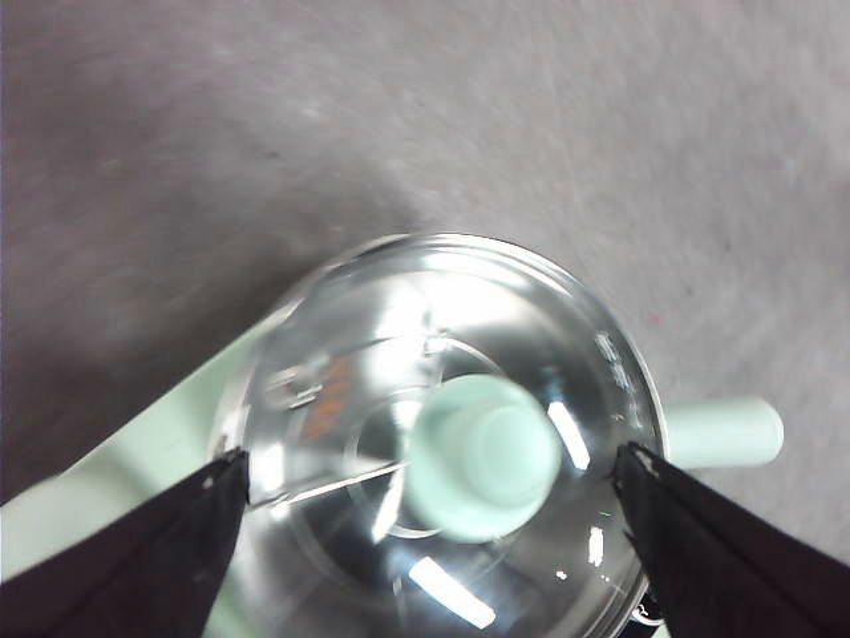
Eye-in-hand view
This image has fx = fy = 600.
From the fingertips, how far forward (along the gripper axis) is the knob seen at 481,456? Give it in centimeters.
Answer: 3.6 centimetres
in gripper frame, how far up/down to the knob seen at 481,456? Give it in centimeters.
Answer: down: 2.2 centimetres
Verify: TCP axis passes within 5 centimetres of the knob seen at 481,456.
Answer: yes
